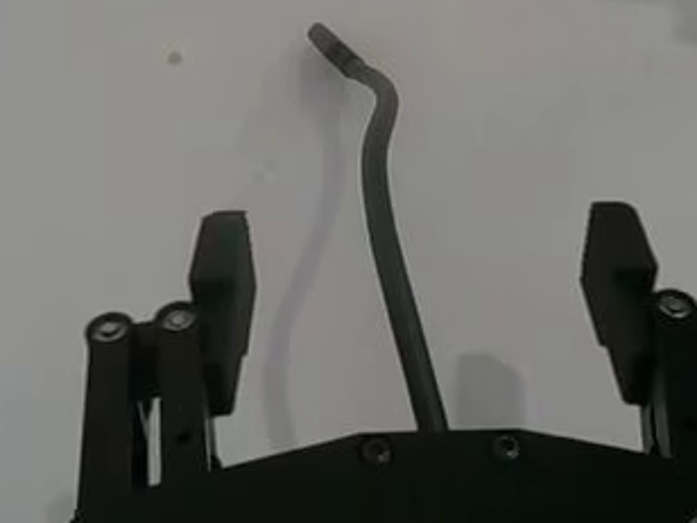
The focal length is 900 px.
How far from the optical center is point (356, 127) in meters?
0.258

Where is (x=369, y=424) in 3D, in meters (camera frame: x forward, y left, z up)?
(0.208, -0.005, -0.037)

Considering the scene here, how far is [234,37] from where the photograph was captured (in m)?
0.293

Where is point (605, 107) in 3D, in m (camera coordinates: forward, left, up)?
(0.238, -0.070, 0.042)

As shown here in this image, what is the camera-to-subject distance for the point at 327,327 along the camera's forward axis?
22.5cm

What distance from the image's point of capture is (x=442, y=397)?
207 millimetres

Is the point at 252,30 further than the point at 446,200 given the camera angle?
Yes

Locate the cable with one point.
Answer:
(381, 207)

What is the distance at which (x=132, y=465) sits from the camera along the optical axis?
128 millimetres

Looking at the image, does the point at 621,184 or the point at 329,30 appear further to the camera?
the point at 329,30

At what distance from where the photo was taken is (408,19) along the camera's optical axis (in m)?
0.277

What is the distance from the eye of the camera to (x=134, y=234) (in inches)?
10.15

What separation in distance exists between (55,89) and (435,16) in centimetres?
13.0

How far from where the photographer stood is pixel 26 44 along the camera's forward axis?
32.0 cm

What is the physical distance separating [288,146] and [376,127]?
2.7 centimetres

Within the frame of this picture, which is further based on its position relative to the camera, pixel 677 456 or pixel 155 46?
pixel 155 46

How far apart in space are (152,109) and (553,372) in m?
0.154

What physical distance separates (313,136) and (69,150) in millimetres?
81
